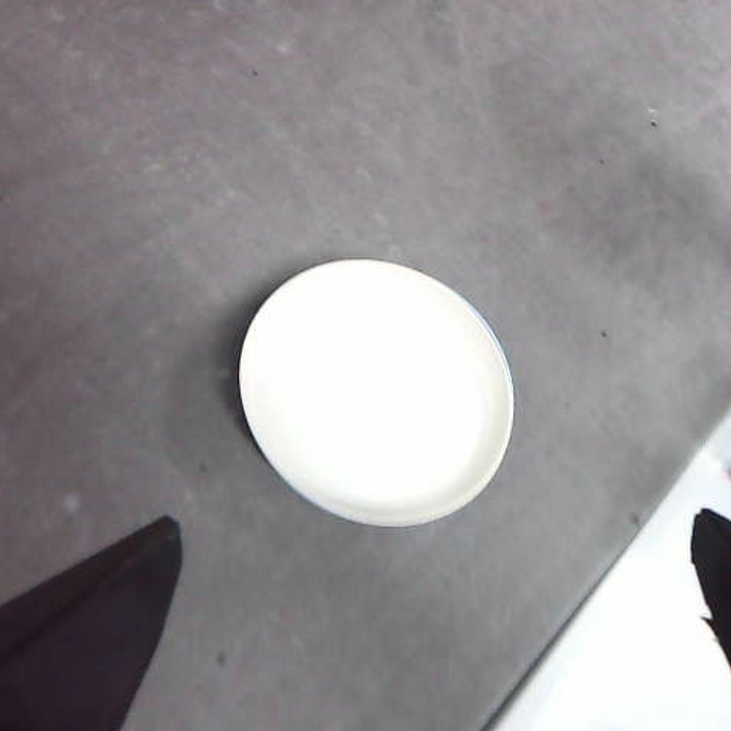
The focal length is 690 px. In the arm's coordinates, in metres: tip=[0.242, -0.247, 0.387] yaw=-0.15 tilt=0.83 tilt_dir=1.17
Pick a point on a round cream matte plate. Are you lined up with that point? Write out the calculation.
Round cream matte plate: pixel (375, 381)
Going straight down, the gripper lands at: (293, 651)
Error right in the picture ≈ 0.042 m
Error up in the picture ≈ 0.185 m
Picture right, in the arm's axes = (cos(yaw), sin(yaw)) = (cos(-0.15), sin(-0.15)) = (0.989, -0.149)
Picture up, in the arm's axes = (-sin(yaw), cos(yaw)) = (0.149, 0.989)
Move = error right × picture right + error up × picture up = 0.042 × (0.989, -0.149) + 0.185 × (0.149, 0.989) = (0.069, 0.177) m
New position = tip + move = (0.242, -0.247) + (0.069, 0.177) = (0.311, -0.070) m
Distance to move = √(0.069² + 0.177²) = 0.190 m
Lined up (within 0.02 m)? 0.190 ≥ 0.02, so no
